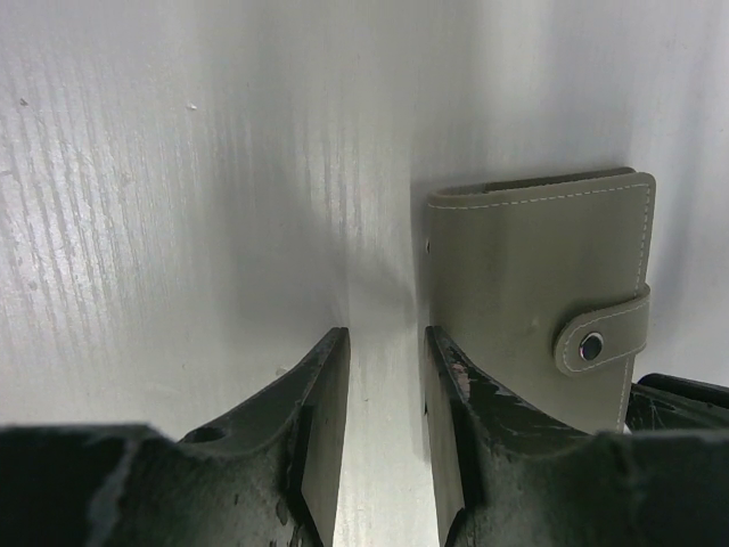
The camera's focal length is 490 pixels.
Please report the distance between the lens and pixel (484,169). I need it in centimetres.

roughly 14.7 centimetres

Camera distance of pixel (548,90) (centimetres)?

roughly 14.6 centimetres

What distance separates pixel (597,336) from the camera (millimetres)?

roughly 150 millimetres

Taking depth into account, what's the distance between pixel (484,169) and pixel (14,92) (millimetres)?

roughly 118 millimetres

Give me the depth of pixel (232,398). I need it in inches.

roughly 5.7 inches

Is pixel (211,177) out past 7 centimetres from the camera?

yes

